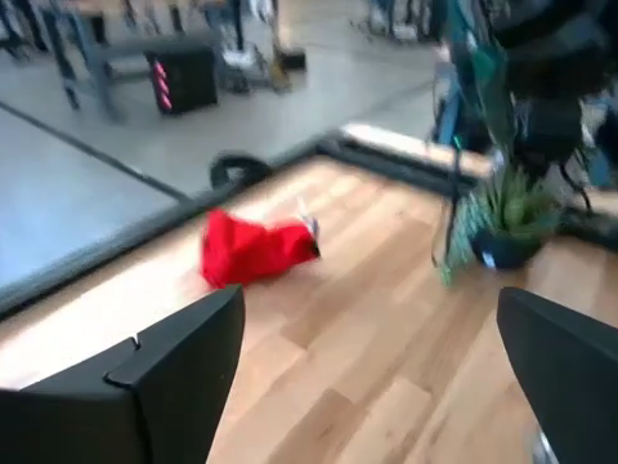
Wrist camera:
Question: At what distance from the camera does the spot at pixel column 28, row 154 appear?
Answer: Looking through the camera, the spot at pixel column 28, row 154 is about 321.8 centimetres away.

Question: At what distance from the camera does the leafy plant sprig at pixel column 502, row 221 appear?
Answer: Looking through the camera, the leafy plant sprig at pixel column 502, row 221 is about 48.5 centimetres away.

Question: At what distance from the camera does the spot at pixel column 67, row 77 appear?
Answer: Looking through the camera, the spot at pixel column 67, row 77 is about 401.0 centimetres away.

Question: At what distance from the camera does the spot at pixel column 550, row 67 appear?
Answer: Looking through the camera, the spot at pixel column 550, row 67 is about 25.2 centimetres away.

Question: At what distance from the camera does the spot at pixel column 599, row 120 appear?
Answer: Looking through the camera, the spot at pixel column 599, row 120 is about 25.6 centimetres away.

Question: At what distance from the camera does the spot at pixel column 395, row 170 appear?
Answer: Looking through the camera, the spot at pixel column 395, row 170 is about 75.2 centimetres away.

